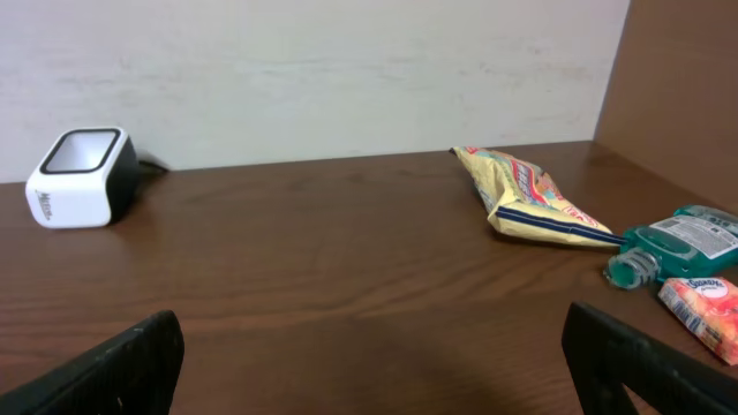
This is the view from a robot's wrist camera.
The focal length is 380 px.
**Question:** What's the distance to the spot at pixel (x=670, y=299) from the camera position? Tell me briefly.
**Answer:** 327 mm.

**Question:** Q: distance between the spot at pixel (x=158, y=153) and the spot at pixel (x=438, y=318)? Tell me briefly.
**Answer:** Roughly 494 mm in a straight line.

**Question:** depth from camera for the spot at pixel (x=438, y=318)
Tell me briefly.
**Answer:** Depth: 328 mm.

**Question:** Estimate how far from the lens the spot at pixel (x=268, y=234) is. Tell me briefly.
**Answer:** The camera is 439 mm from the spot at pixel (x=268, y=234).

